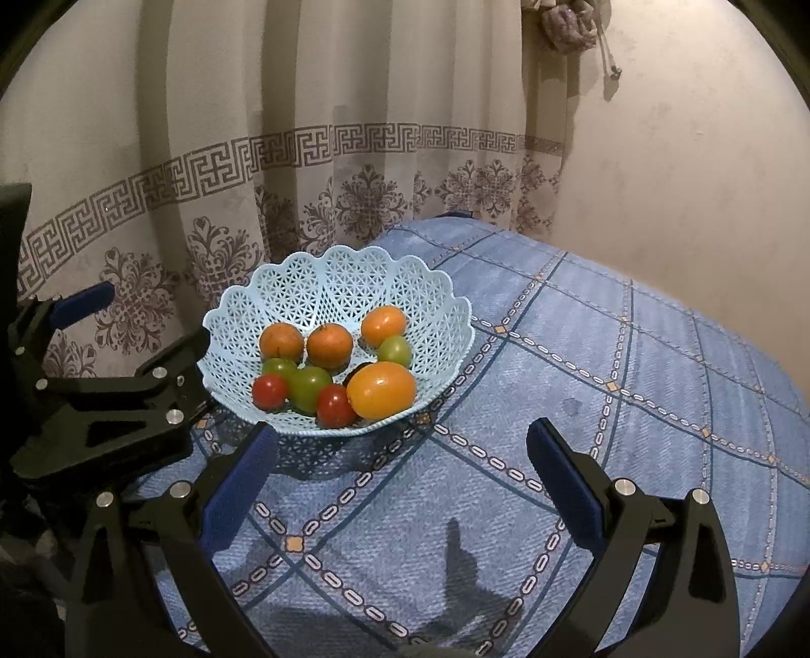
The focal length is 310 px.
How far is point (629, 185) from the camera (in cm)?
73.7
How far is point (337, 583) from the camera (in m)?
0.13
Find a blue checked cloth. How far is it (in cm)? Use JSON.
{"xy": [417, 531], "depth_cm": 16.0}
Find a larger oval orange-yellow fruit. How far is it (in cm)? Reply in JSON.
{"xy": [380, 389], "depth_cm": 18.0}
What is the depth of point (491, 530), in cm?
15.9
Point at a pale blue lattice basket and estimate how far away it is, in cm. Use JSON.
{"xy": [308, 291], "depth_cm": 30.9}
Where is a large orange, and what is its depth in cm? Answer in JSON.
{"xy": [330, 343], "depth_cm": 24.0}
